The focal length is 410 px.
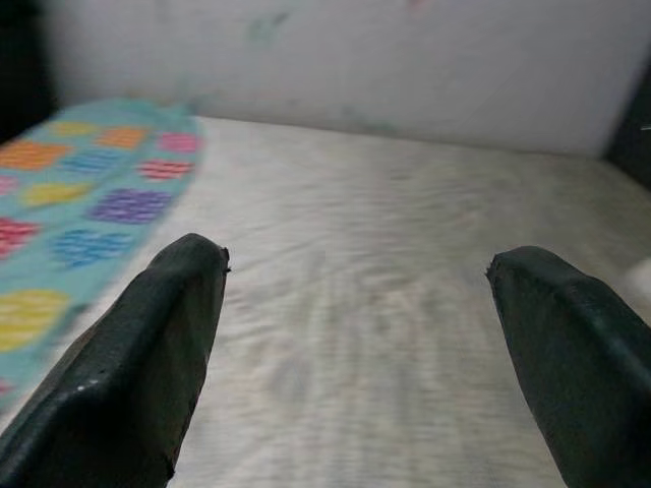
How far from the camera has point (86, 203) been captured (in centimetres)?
78.3

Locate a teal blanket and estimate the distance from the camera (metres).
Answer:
[72,193], 0.807 metres

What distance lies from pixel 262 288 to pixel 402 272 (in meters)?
0.237

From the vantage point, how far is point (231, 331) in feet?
1.830

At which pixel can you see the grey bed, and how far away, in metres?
[386, 264], 0.719 metres

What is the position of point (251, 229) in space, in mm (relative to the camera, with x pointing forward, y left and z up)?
(770, 140, 19)

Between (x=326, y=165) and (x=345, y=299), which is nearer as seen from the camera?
(x=345, y=299)

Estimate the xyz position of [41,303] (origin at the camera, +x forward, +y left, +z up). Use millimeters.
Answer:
(566, 394, -88)

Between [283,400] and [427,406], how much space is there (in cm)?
17.1

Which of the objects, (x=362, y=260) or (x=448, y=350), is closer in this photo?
(x=448, y=350)

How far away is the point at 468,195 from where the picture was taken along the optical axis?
3.195 feet

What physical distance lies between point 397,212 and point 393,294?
26.4 centimetres

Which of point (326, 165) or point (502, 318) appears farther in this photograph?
point (326, 165)

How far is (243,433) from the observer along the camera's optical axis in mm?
441

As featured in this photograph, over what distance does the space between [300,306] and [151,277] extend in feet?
1.789

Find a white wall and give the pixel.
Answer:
(355, 61)

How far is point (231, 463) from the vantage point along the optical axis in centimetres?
41.4

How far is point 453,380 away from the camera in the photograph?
525 millimetres

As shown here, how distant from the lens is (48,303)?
56.8 centimetres

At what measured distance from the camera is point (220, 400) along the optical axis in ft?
1.549
